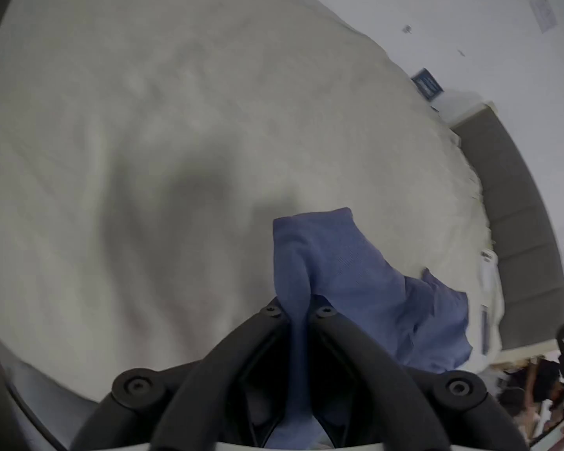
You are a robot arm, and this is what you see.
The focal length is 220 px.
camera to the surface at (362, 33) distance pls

66.9 centimetres

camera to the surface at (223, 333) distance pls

15.3 centimetres

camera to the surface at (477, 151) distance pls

72.6 centimetres

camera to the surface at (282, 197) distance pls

20.9 centimetres

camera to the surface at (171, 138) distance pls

16.2 centimetres

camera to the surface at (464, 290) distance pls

39.8 centimetres

